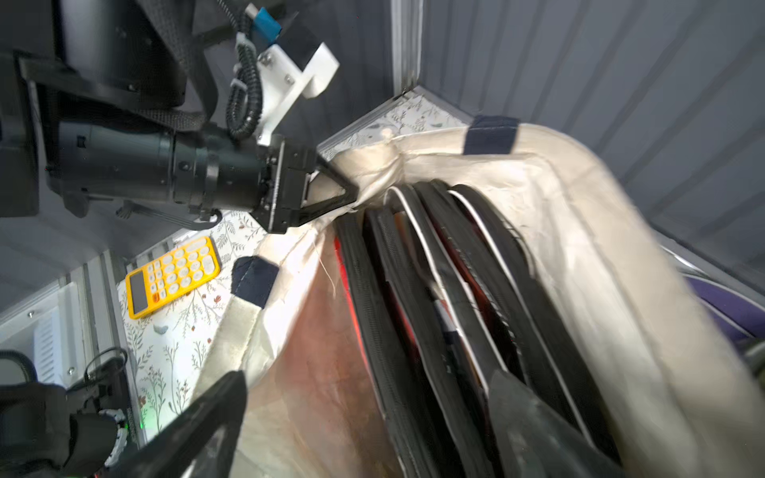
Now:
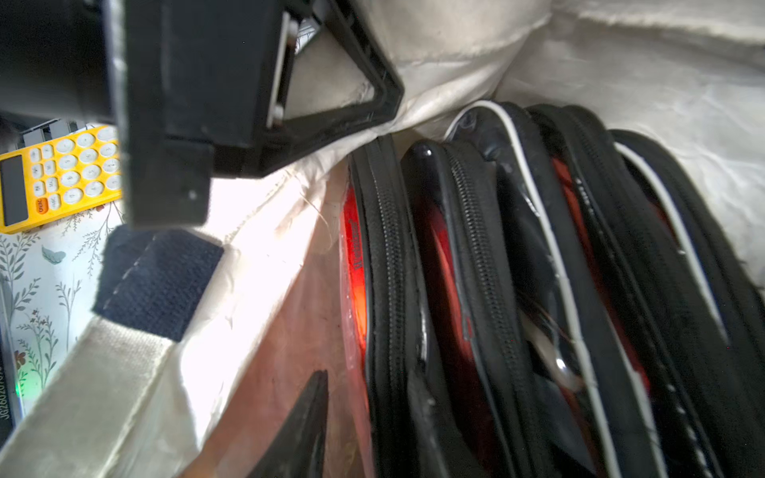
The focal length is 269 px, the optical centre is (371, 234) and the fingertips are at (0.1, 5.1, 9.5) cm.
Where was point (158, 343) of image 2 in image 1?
[255, 308]
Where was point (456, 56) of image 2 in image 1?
[373, 171]
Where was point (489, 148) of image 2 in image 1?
[395, 205]
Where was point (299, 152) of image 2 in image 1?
[313, 216]
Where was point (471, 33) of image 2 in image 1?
[375, 163]
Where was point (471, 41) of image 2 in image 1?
[376, 165]
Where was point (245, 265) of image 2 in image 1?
[288, 277]
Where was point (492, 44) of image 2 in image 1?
[384, 166]
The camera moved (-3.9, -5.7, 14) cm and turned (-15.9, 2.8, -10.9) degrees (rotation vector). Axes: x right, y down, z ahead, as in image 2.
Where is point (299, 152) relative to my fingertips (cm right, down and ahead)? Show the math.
Same point in image 1: (313, 216)
Lens distortion: small, but non-square pixels can throw off triangulation
Depth: about 9.2 cm
Right of the camera: about -2.5 cm
Down from the camera: about -2.6 cm
From the fingertips = (right, down, depth) - fingertips = (-2.5, -2.6, 9.2) - (0.1, 5.1, 9.5) = (-2.6, -7.7, -0.3) cm
Would the fingertips close on that exact spot? no
